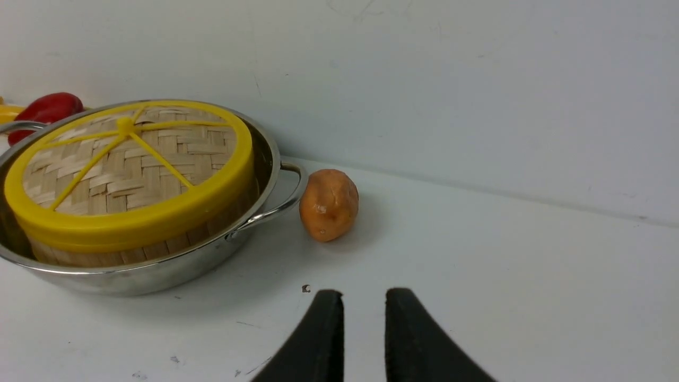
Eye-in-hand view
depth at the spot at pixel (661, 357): 39.4 cm.
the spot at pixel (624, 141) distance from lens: 48.0 cm.
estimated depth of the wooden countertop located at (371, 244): Not in frame.
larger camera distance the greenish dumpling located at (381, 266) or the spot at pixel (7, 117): Greenish dumpling not found.
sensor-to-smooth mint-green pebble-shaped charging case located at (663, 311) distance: Not in the image.
